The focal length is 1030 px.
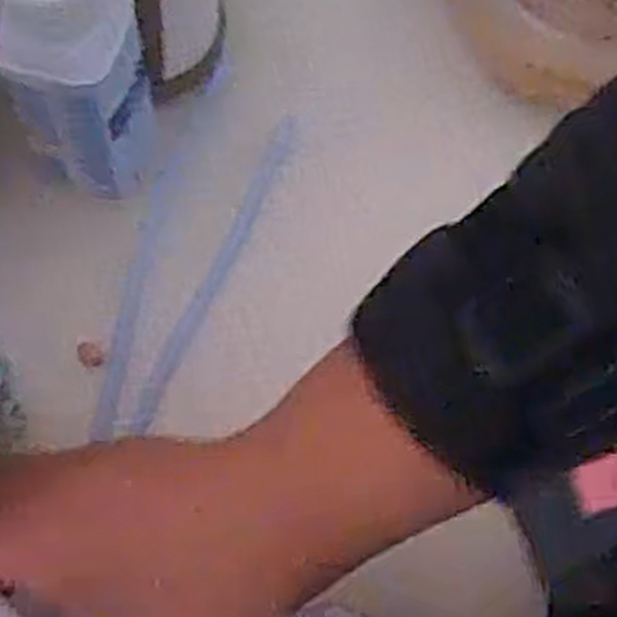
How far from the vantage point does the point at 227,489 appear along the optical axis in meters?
0.329

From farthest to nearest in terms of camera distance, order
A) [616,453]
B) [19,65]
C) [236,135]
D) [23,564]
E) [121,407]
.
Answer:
[236,135], [121,407], [19,65], [23,564], [616,453]

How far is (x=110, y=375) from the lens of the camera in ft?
1.446

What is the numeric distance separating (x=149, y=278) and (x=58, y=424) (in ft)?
0.271

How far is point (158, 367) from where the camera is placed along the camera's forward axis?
45.3 centimetres

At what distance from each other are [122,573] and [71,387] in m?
0.124

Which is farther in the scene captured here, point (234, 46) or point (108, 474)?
point (234, 46)

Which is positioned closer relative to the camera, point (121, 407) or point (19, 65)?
point (19, 65)

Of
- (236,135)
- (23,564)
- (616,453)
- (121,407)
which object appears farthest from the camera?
(236,135)

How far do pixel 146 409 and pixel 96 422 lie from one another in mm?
25

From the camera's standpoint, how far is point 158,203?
0.474 metres

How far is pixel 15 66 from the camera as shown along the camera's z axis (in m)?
0.385

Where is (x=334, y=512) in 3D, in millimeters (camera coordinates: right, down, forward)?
(8, 62, 322)

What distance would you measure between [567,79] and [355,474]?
25.7 cm

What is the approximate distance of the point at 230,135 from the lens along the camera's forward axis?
49.3cm

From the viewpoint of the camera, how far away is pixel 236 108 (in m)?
0.494

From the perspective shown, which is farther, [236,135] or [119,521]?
[236,135]

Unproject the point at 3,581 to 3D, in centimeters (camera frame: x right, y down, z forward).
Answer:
(-9.3, 8.2, 31.8)

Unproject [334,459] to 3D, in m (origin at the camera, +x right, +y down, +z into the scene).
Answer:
(0.008, 0.047, 0.324)

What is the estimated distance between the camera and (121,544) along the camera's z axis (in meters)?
0.326

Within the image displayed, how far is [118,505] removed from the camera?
334mm

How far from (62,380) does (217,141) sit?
0.138 m

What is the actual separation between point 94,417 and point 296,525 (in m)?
0.135
